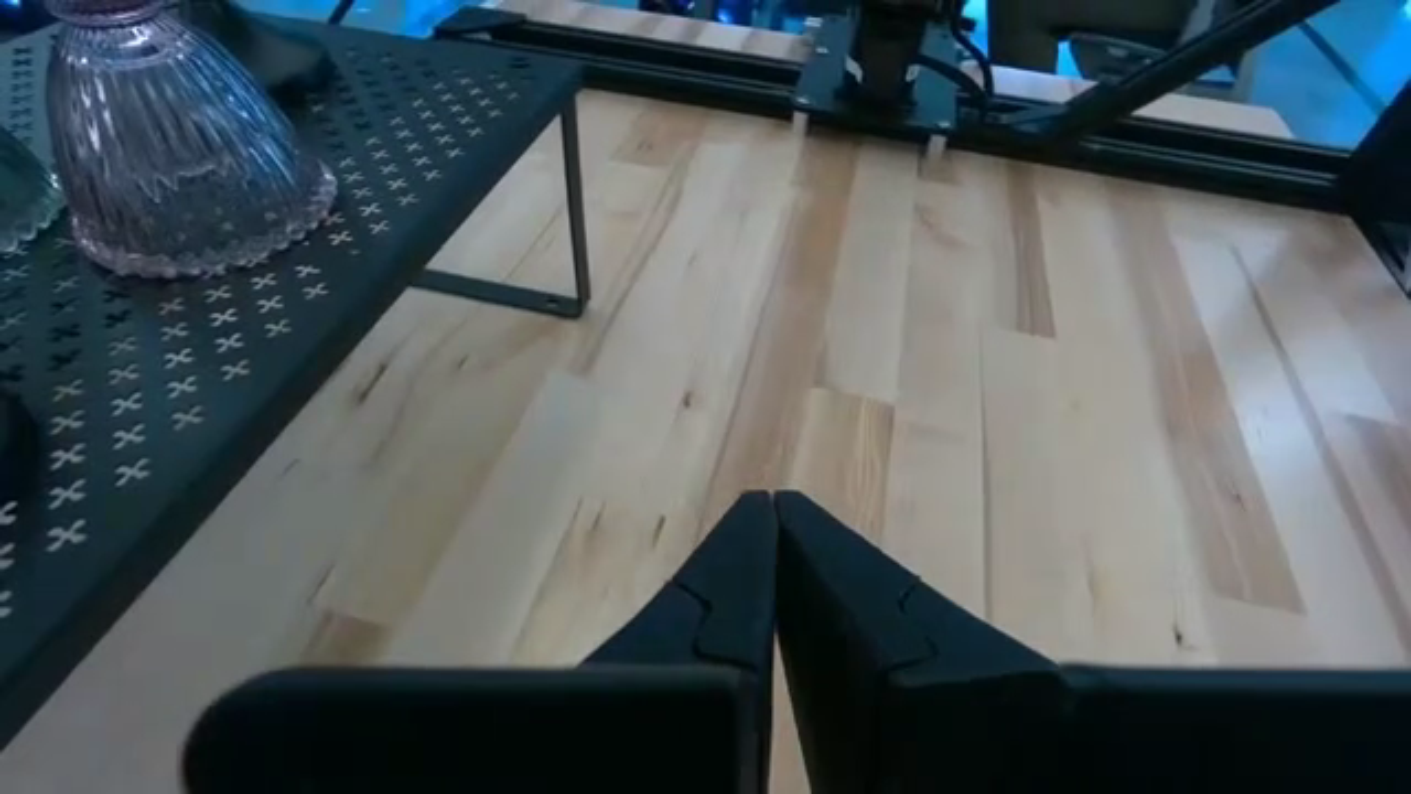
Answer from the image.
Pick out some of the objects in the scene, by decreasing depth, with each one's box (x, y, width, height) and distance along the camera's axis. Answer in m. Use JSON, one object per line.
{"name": "clear ribbed glass vase", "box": [46, 0, 289, 278], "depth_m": 0.185}
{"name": "black perforated metal shelf", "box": [0, 22, 580, 721], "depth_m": 0.167}

